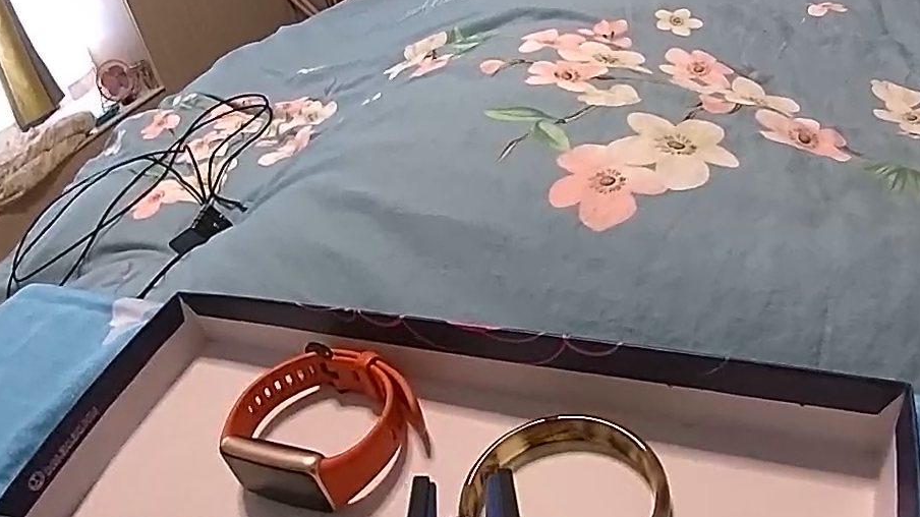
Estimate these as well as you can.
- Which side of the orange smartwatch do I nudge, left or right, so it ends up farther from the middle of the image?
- right
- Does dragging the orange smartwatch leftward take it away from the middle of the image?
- yes
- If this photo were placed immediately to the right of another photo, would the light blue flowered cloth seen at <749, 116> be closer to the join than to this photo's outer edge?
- no
